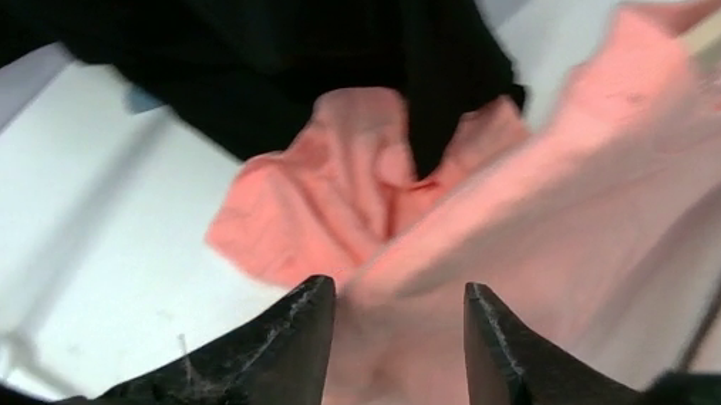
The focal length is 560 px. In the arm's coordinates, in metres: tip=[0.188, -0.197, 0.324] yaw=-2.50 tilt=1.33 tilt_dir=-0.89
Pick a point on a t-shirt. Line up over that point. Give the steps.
T-shirt: pixel (561, 196)
Where the gripper would land: (395, 292)
Error right in the picture ≈ 0.046 m
Error up in the picture ≈ 0.027 m
Picture right, in the arm's axes = (cos(yaw), sin(yaw)) = (cos(-2.50), sin(-2.50)) = (-0.801, -0.598)
Picture up, in the arm's axes = (-sin(yaw), cos(yaw)) = (0.598, -0.801)
Move = error right * picture right + error up * picture up = 0.046 * (-0.801, -0.598) + 0.027 * (0.598, -0.801) = (-0.021, -0.049) m
New position = tip + move = (0.188, -0.197) + (-0.021, -0.049) = (0.167, -0.246) m
Distance to move = sqrt((-0.021)^2 + (-0.049)^2) = 0.053 m
Lined up already (within 0.02 m)? 0.053 >= 0.02, so no
